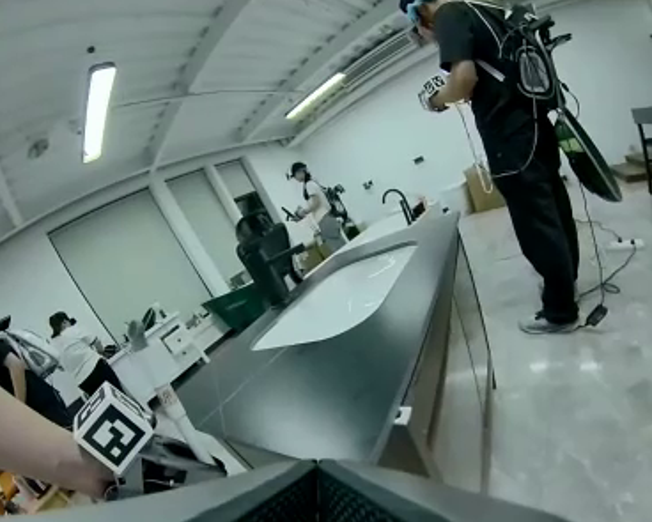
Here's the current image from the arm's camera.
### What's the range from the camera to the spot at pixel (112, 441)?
roughly 0.6 feet

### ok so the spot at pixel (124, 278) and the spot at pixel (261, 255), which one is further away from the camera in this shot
the spot at pixel (124, 278)

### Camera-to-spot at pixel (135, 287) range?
roughly 9.9 feet

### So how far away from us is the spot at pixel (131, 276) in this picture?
roughly 9.9 feet

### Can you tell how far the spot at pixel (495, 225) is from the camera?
roughly 9.3 feet

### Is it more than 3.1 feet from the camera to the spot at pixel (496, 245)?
yes

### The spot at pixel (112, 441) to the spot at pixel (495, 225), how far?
roughly 11.3 feet

